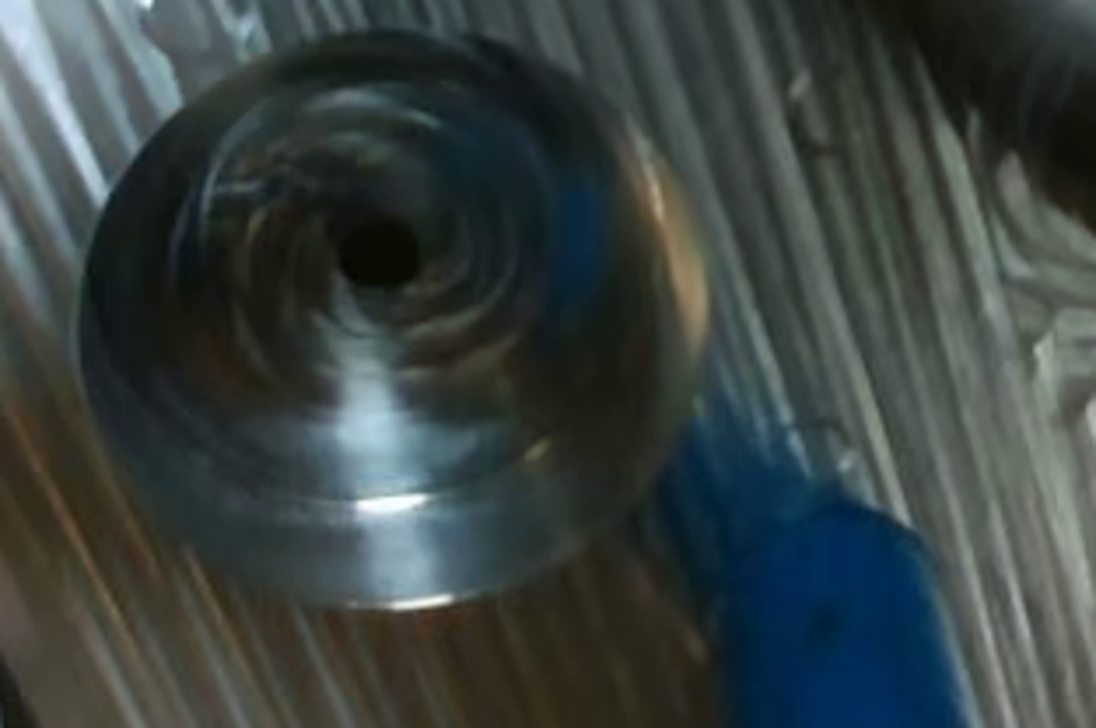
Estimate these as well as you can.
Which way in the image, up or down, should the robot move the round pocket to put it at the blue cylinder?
down
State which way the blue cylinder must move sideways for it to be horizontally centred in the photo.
left
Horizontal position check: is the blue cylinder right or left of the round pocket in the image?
right
